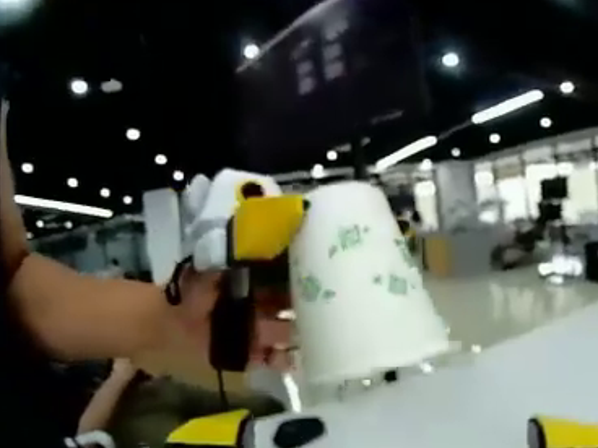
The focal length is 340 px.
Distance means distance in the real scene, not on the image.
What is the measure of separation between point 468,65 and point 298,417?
12.945 ft

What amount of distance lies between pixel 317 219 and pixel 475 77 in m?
4.374

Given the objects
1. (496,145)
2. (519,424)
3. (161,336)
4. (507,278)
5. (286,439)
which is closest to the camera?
(161,336)

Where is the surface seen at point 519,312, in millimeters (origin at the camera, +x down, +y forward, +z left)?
(959, 3167, -2416)

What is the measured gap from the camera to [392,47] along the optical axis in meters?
0.553

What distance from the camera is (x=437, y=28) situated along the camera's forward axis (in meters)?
2.646

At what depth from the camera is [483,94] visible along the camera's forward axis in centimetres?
398.7

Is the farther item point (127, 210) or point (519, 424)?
point (127, 210)

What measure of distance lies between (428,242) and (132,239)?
6147mm

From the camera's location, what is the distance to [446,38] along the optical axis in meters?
2.782

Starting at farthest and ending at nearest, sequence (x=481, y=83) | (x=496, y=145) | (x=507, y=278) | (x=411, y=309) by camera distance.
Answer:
(x=496, y=145) → (x=507, y=278) → (x=481, y=83) → (x=411, y=309)

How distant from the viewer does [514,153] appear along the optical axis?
5.162 meters

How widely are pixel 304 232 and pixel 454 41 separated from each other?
3.540 meters

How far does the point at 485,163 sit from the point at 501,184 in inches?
19.45

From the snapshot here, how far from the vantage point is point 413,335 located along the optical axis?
0.389 feet

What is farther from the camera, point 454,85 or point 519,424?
point 454,85

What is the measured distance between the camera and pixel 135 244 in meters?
7.092

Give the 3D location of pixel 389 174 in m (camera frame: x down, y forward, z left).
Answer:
(-0.960, 6.343, -1.673)

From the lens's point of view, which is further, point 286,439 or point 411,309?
point 286,439

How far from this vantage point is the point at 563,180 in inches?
140.78

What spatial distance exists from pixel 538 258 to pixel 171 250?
7.286 m

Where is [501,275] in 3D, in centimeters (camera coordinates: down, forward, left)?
(80.7, 496.7, -332.9)

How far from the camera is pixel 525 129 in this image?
4963 mm
